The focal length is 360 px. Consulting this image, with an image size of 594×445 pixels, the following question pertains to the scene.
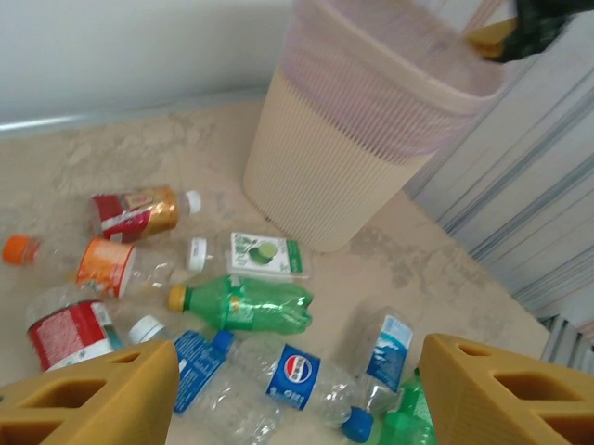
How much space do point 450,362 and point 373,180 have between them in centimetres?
36.6

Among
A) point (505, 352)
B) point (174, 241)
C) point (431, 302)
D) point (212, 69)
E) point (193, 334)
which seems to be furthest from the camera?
point (212, 69)

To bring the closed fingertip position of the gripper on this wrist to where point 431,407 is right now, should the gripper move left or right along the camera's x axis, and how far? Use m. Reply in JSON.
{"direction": "right", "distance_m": 0.033}

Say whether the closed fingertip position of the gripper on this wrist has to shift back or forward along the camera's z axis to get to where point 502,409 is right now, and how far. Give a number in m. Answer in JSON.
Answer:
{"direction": "back", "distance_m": 0.035}

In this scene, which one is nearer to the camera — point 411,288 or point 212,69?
point 411,288

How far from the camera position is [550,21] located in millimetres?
340

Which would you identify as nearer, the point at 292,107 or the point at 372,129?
the point at 372,129

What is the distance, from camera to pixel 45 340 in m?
0.295

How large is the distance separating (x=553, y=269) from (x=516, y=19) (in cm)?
51.0

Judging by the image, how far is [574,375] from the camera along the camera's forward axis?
0.068 meters

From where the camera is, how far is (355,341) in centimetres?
47.7

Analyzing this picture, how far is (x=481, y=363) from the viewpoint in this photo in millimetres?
73

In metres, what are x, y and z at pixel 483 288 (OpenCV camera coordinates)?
(0.343, 0.124, 0.649)

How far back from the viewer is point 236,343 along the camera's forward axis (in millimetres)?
388

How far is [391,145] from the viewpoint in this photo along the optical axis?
0.386 m

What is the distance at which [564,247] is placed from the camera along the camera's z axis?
2.109 feet

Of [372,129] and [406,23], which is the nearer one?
[372,129]

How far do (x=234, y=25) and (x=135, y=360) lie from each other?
75.1cm

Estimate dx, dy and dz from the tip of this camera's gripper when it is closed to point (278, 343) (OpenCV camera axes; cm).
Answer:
(-1.6, 9.6, 28.9)

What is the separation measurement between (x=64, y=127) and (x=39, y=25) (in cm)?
13.8

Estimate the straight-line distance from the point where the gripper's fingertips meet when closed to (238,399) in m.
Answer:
0.282

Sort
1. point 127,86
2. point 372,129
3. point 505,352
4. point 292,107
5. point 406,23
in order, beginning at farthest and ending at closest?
point 127,86 → point 406,23 → point 292,107 → point 372,129 → point 505,352

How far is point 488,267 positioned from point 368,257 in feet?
1.085

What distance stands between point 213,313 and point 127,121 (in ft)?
1.212

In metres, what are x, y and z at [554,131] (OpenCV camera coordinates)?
(0.439, -0.150, 0.601)

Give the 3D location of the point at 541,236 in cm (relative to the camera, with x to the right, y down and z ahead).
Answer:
(46.0, 3.1, 66.3)

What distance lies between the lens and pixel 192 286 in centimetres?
42.9
